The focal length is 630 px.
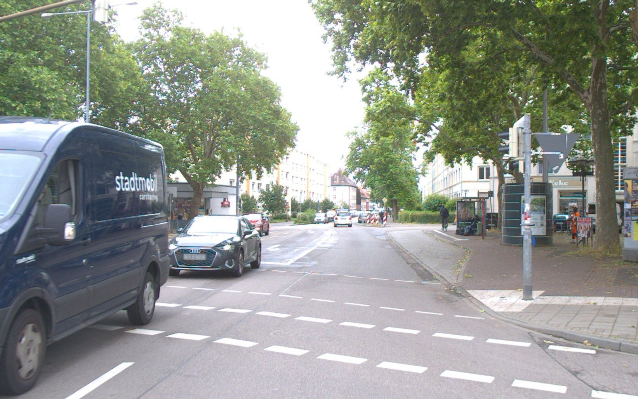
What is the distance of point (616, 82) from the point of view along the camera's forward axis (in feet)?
91.1

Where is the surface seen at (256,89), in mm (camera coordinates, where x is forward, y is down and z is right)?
(54961, -9123, -5416)

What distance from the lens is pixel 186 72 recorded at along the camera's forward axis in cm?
5213

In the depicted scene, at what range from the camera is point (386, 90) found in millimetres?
39670

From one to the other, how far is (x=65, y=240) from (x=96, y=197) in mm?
1308

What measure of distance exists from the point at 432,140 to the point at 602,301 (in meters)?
32.3

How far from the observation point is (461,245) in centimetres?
3326

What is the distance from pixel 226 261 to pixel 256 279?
917 millimetres

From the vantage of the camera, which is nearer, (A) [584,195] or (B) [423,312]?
(B) [423,312]

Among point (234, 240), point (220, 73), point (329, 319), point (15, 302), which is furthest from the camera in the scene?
point (220, 73)

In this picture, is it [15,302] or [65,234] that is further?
[65,234]

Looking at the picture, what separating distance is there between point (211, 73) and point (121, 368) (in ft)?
161

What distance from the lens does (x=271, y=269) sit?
1777cm

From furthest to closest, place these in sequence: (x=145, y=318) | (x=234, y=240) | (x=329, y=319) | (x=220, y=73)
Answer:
(x=220, y=73) → (x=234, y=240) → (x=329, y=319) → (x=145, y=318)

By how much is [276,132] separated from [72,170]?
45.7 metres

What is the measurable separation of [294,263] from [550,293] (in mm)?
9260

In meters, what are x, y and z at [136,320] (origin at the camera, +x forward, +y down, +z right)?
(8.37, 1.53, -2.42)

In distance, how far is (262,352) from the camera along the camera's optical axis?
23.4ft

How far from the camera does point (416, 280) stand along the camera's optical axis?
16106mm

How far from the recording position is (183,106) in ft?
178

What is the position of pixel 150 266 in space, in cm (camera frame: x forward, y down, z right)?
(839, 85, -223)

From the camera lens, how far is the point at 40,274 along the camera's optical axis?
17.8 ft

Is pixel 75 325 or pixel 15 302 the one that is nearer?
pixel 15 302
